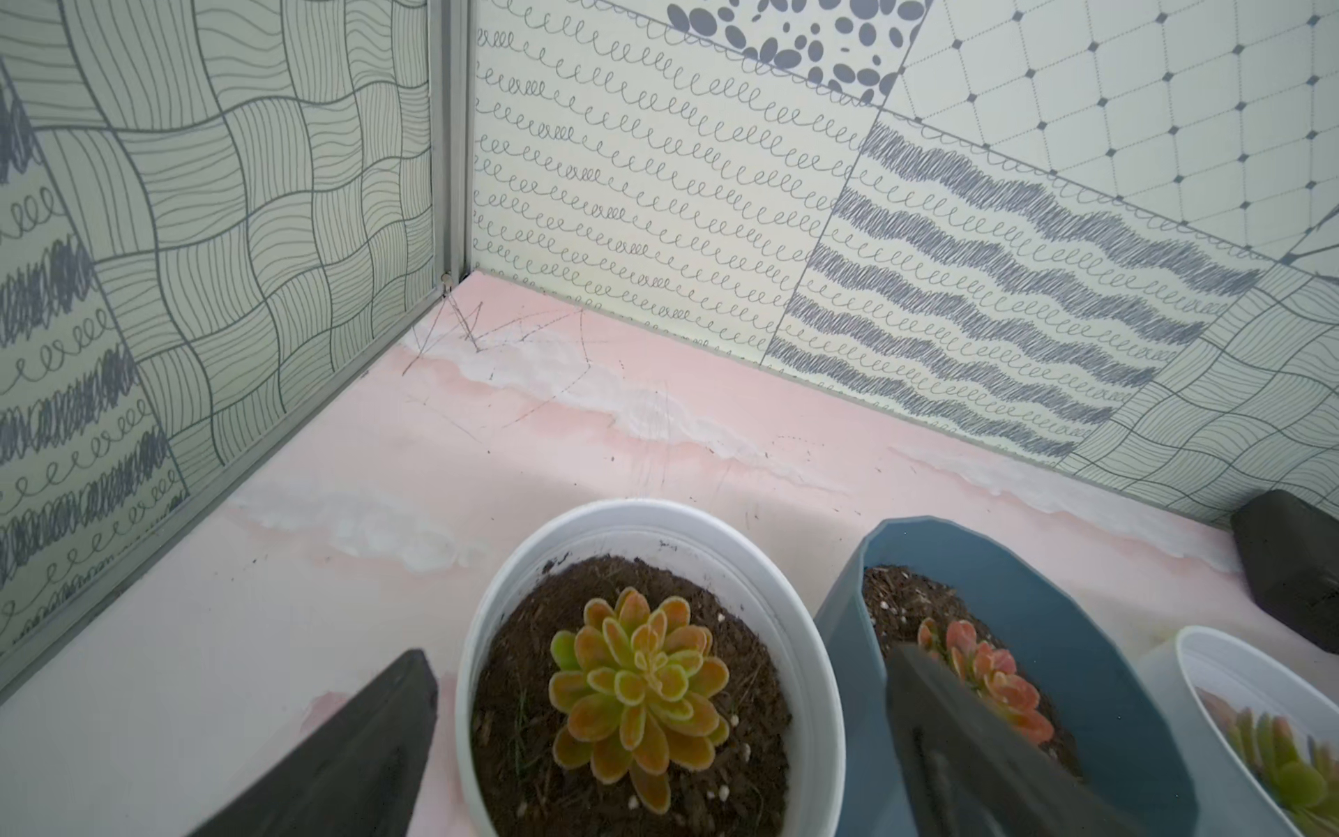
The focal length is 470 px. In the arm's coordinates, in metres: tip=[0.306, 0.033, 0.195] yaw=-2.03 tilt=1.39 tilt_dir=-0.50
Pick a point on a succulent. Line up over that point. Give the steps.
Succulent: at (634, 681)
Spot straight below the gripper: (589, 813)
Offset right in the image ≈ 0.008 m
Offset up in the image ≈ 0.026 m
Image right, in the arm's axes = (cos(yaw), sin(yaw)) = (cos(-2.03), sin(-2.03)) = (-0.443, -0.896)
Image up, in the arm's axes = (-sin(yaw), cos(yaw)) = (0.896, -0.443)
Move = offset right × image right + offset up × image up = 0.008 × (-0.443, -0.896) + 0.026 × (0.896, -0.443) = (0.020, -0.019) m
Goal = tip + move = (0.306, 0.033) + (0.020, -0.019) = (0.326, 0.014) m
Distance to move = √(0.020² + (-0.019)²) = 0.028 m
Already lined up (within 0.02 m)? 0.028 ≥ 0.02, so no
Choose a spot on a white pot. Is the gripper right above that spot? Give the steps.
White pot: at (662, 533)
Spot straight below the gripper: (589, 813)
Offset right in the image ≈ 0.021 m
Offset up in the image ≈ 0.096 m
Image right, in the arm's axes = (cos(yaw), sin(yaw)) = (cos(-2.03), sin(-2.03)) = (-0.443, -0.896)
Image up, in the arm's axes = (-sin(yaw), cos(yaw)) = (0.896, -0.443)
Move = offset right × image right + offset up × image up = 0.021 × (-0.443, -0.896) + 0.096 × (0.896, -0.443) = (0.077, -0.061) m
Goal = tip + move = (0.306, 0.033) + (0.077, -0.061) = (0.383, -0.028) m
Distance to move = √(0.077² + (-0.061)²) = 0.098 m
Lined up (within 0.02 m)? 0.098 ≥ 0.02, so no
